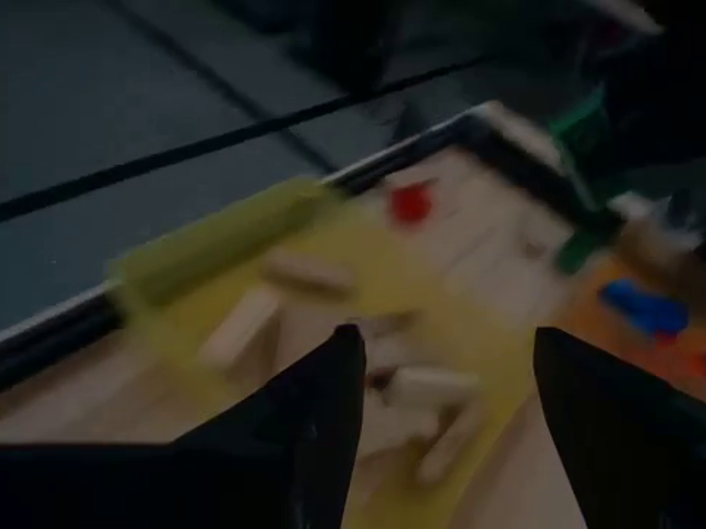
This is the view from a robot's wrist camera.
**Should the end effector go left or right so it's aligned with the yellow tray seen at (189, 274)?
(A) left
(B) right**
A

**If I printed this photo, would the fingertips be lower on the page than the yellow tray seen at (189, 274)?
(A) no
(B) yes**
B

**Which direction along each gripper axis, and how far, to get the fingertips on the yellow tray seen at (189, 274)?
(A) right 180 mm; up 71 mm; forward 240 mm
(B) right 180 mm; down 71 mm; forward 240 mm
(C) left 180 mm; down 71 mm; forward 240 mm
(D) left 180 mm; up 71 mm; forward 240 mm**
C

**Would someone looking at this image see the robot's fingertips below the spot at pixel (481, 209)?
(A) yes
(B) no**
A

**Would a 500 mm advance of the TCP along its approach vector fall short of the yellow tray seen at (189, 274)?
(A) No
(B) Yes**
A

